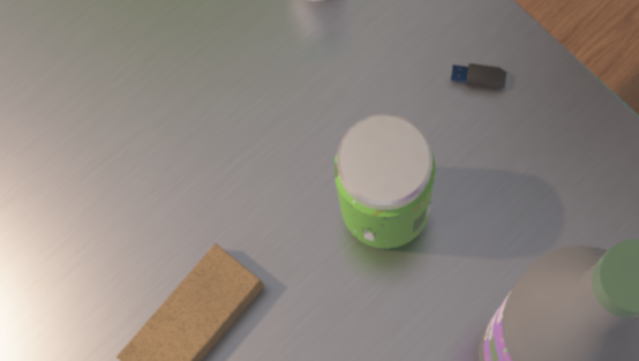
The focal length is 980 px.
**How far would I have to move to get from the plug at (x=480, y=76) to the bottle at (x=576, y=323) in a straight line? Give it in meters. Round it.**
Roughly 0.31m in a straight line.

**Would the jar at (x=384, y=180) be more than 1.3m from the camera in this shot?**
no

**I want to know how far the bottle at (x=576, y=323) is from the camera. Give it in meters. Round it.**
The bottle at (x=576, y=323) sits about 0.45m away.

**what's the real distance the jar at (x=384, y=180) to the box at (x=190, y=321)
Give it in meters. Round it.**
The distance is about 0.18m.

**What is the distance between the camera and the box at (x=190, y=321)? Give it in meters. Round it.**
Around 0.68m.

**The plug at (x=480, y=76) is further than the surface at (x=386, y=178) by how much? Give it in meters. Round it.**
The plug at (x=480, y=76) is farther by 0.13m.

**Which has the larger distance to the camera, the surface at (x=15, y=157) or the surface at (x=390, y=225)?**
The surface at (x=15, y=157) is the farther one.

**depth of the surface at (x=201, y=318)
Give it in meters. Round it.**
It's 0.68m away.

